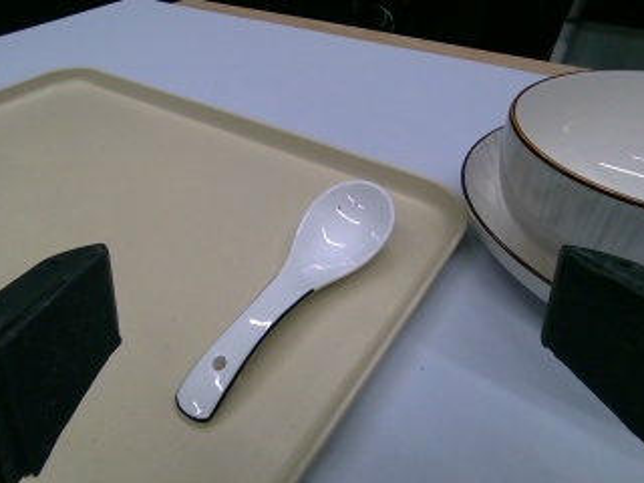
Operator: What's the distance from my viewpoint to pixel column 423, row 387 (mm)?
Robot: about 169 millimetres
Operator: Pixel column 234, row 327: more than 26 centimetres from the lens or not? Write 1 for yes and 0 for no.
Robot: 0
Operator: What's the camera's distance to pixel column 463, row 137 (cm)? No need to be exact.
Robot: about 31 centimetres
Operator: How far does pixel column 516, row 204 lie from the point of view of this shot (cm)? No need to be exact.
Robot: about 18 centimetres
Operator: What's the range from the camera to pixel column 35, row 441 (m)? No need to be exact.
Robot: about 0.06 metres
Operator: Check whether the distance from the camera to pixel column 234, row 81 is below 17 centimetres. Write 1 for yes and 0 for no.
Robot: 0
